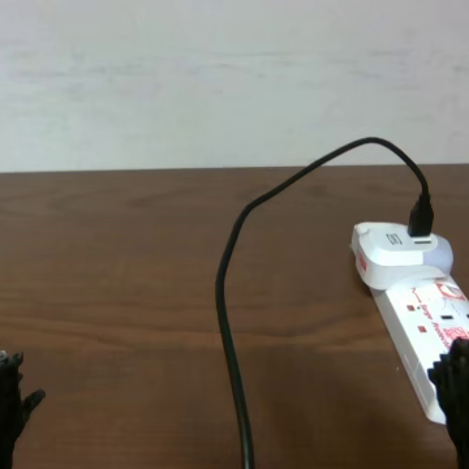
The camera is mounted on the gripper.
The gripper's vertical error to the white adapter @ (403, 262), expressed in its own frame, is 9 cm down.
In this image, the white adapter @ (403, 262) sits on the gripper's right.
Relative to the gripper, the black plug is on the right.
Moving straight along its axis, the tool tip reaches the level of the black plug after 24 cm.
